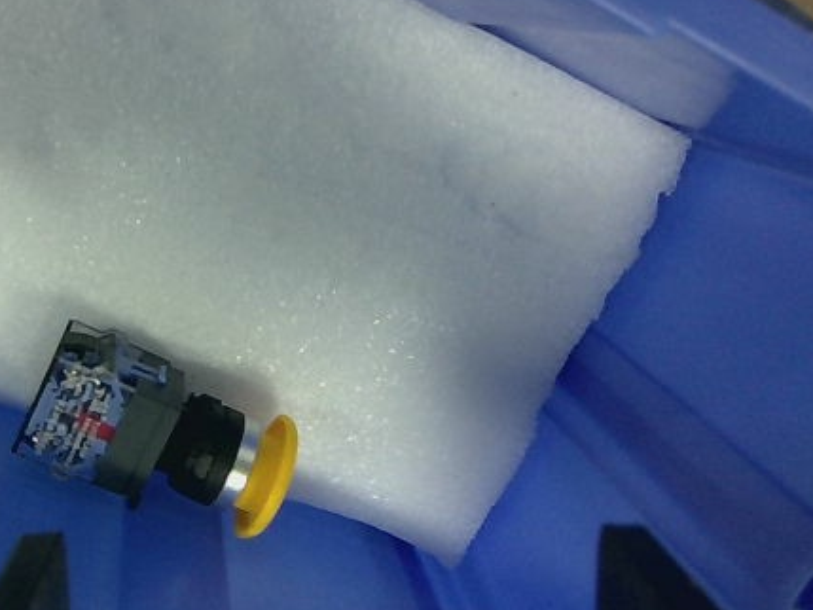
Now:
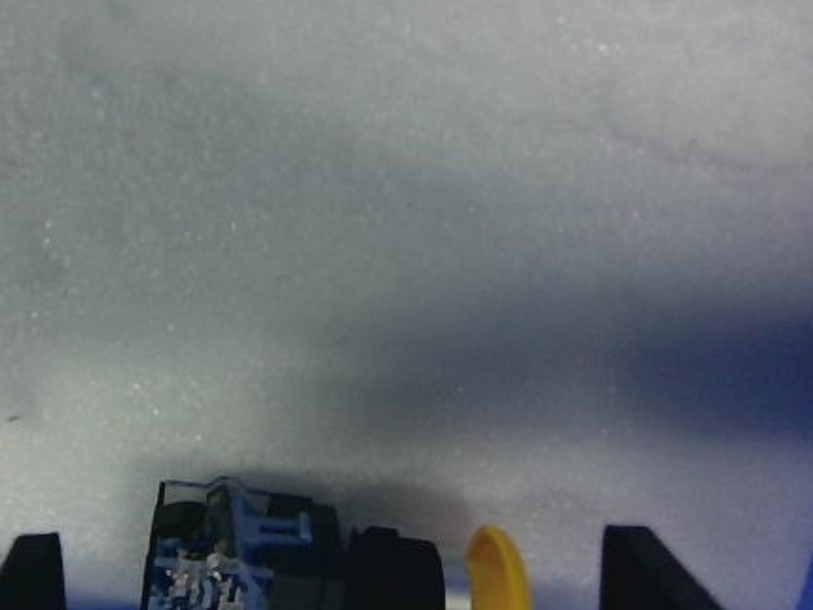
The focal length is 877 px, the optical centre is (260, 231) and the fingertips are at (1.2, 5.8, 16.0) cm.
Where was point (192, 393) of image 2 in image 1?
[112, 264]
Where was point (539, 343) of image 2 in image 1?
[353, 304]
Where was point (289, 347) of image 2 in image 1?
[187, 254]
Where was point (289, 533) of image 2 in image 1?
[151, 374]
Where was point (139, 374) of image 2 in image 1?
[80, 240]
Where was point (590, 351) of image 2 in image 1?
[385, 320]
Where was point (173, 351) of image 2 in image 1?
[109, 232]
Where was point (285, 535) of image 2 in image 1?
[148, 375]
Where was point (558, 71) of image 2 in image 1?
[421, 129]
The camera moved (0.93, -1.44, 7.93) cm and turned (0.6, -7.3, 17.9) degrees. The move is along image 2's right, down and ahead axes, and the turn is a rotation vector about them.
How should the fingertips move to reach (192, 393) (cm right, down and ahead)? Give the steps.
Same point in image 1: (112, 264)
Lens distortion: small
With the camera's turn undone = (112, 264) rotated by (-0.6, 7.3, -17.9) degrees = (242, 299)
Shift in y = 299 - 393 = -94 px
Pixels from centre = 299 - 231 = 68 px
Depth = (focal length * move down - pixels from centre * move ahead) / shift = (877 * (-1.44) - 68 * 7.93) / (-94) = (-1262.88 - 539.24) / (-94) = -1802.12 / (-94) = 19.2 cm
Right of the camera = (x - centre x) * depth / focal length = (192 - 260) * 19.2 / 877 = -1.5 cm
Down from the camera = (y - centre y) * depth / focal length = (393 - 231) * 19.2 / 877 = 3.5 cm
From the fingertips = (right, down, depth) - fingertips = (-1.5, 3.5, 19.2) - (1.2, 5.8, 16.0) = (-2.7, -2.3, 3.2) cm
Between the fingers? no
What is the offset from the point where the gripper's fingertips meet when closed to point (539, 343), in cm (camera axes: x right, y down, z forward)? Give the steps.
Same point in image 1: (353, 304)
Lens distortion: small
With the camera's turn undone = (353, 304) rotated by (-0.6, 7.3, -17.9) degrees = (486, 264)
Shift in y = 264 - 343 = -79 px
Pixels from centre = 264 - 231 = 33 px
Depth = (focal length * move down - pixels from centre * move ahead) / shift = (877 * (-1.44) - 33 * 7.93) / (-79) = (-1262.88 - 261.69) / (-79) = -1524.57 / (-79) = 19.3 cm
Right of the camera = (x - centre x) * depth / focal length = (539 - 260) * 19.3 / 877 = 6.1 cm
Down from the camera = (y - centre y) * depth / focal length = (343 - 231) * 19.3 / 877 = 2.5 cm
From the fingertips = (right, down, depth) - fingertips = (6.1, 2.5, 19.3) - (1.2, 5.8, 16.0) = (4.9, -3.3, 3.3) cm
Between the fingers? no
